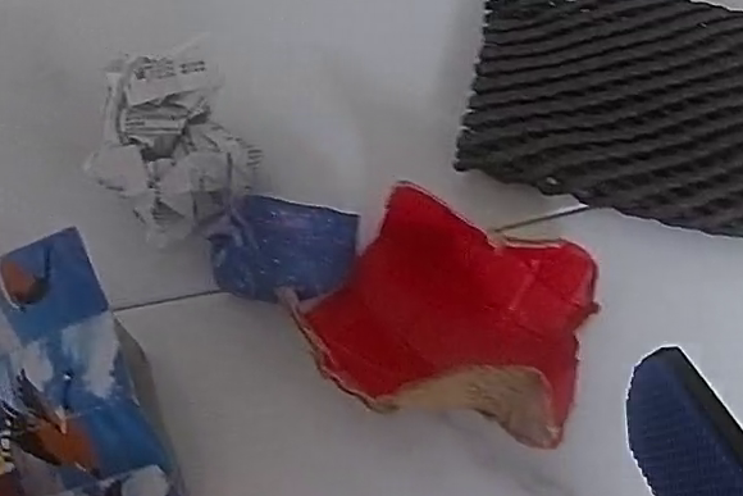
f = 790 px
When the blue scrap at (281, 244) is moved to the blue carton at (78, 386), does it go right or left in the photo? Left
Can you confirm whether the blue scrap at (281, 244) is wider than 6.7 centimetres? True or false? False
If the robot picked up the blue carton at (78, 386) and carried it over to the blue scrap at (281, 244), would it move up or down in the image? Up
